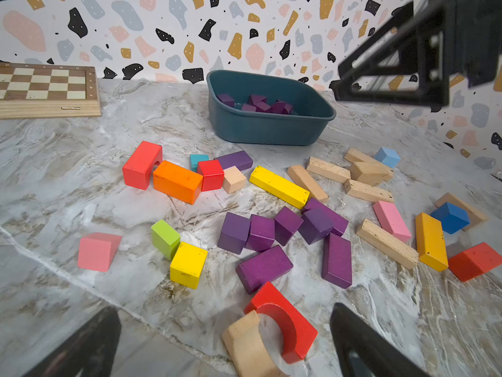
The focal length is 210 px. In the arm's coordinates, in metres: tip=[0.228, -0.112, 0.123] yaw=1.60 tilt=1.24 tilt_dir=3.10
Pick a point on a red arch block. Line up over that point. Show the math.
Red arch block: pixel (269, 303)
Spot straight below the gripper: (198, 358)
Error right in the picture ~ 0.057 m
Error up in the picture ~ 0.035 m
Picture right, in the arm's axes = (cos(yaw), sin(yaw)) = (cos(1.60), sin(1.60)) = (-0.029, 1.000)
Picture up, in the arm's axes = (-sin(yaw), cos(yaw)) = (-1.000, -0.029)
Move = error right * picture right + error up * picture up = 0.057 * (-0.029, 1.000) + 0.035 * (-1.000, -0.029) = (-0.037, 0.056) m
New position = tip + move = (0.228, -0.112) + (-0.037, 0.056) = (0.191, -0.056) m
Length of the move = sqrt((-0.037)**2 + 0.056**2) = 0.067 m
Lined up to begin with (within 0.02 m)? 0.067 >= 0.02, so no
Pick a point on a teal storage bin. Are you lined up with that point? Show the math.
Teal storage bin: pixel (240, 126)
Spot straight below the gripper: (198, 358)
Error right in the picture ~ 0.040 m
Error up in the picture ~ 0.294 m
Picture right, in the arm's axes = (cos(yaw), sin(yaw)) = (cos(1.60), sin(1.60)) = (-0.029, 1.000)
Picture up, in the arm's axes = (-sin(yaw), cos(yaw)) = (-1.000, -0.029)
Move = error right * picture right + error up * picture up = 0.040 * (-0.029, 1.000) + 0.294 * (-1.000, -0.029) = (-0.295, 0.031) m
New position = tip + move = (0.228, -0.112) + (-0.295, 0.031) = (-0.067, -0.081) m
Length of the move = sqrt((-0.295)**2 + 0.031**2) = 0.297 m
Lined up (within 0.02 m)? 0.297 >= 0.02, so no
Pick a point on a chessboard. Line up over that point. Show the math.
Chessboard: pixel (68, 84)
Spot straight below the gripper: (198, 358)
Error right in the picture ~ -0.247 m
Error up in the picture ~ 0.334 m
Picture right, in the arm's axes = (cos(yaw), sin(yaw)) = (cos(1.60), sin(1.60)) = (-0.029, 1.000)
Picture up, in the arm's axes = (-sin(yaw), cos(yaw)) = (-1.000, -0.029)
Move = error right * picture right + error up * picture up = -0.247 * (-0.029, 1.000) + 0.334 * (-1.000, -0.029) = (-0.327, -0.257) m
New position = tip + move = (0.228, -0.112) + (-0.327, -0.257) = (-0.099, -0.369) m
Length of the move = sqrt((-0.327)**2 + (-0.257)**2) = 0.416 m
Lined up to begin with (within 0.02 m)? 0.416 >= 0.02, so no
